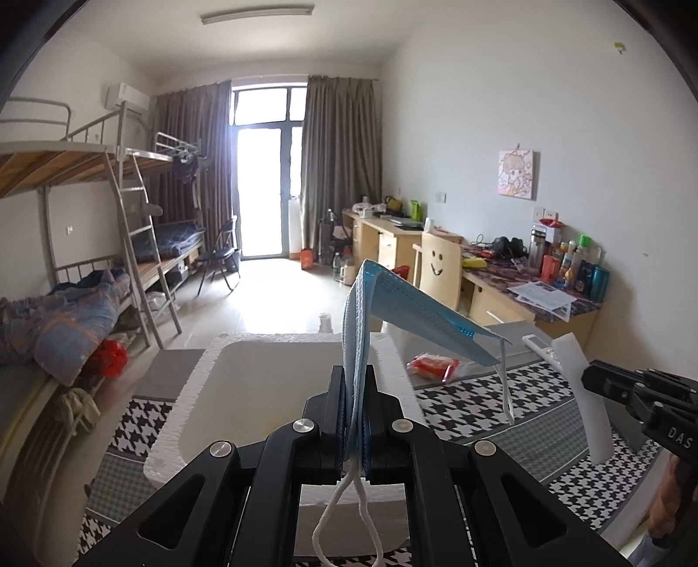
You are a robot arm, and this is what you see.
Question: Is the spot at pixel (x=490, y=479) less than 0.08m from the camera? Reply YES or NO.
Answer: YES

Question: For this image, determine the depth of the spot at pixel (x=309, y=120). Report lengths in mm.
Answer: That's 3005mm.

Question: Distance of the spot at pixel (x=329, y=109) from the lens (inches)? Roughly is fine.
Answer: It's about 118in away.

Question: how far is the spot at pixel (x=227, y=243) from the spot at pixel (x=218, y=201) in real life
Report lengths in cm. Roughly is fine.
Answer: Around 76cm, point to point.

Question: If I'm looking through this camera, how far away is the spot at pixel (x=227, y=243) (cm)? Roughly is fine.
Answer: About 293cm from the camera.

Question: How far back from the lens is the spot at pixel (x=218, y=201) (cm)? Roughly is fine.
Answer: Depth: 313cm.

